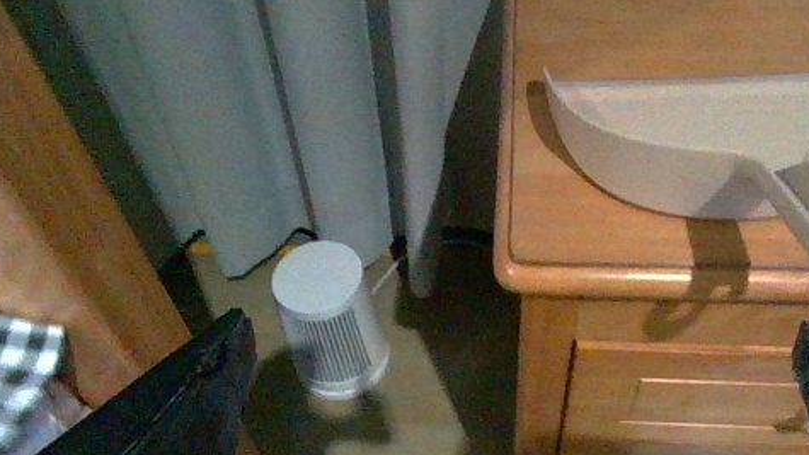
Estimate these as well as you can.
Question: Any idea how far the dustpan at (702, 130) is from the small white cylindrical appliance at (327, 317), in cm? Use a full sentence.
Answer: As the crow flies, the dustpan at (702, 130) to the small white cylindrical appliance at (327, 317) is 47.8cm.

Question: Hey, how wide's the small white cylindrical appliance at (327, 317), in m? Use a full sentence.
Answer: From the image, the width of the small white cylindrical appliance at (327, 317) is estimated at 0.108m.

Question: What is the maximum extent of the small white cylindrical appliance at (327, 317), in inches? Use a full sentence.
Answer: The overall length of the small white cylindrical appliance at (327, 317) works out to 8.5in.

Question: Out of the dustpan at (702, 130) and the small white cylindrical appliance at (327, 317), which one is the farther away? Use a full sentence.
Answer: Of the dustpan at (702, 130) and the small white cylindrical appliance at (327, 317), the one farther from the camera is the small white cylindrical appliance.

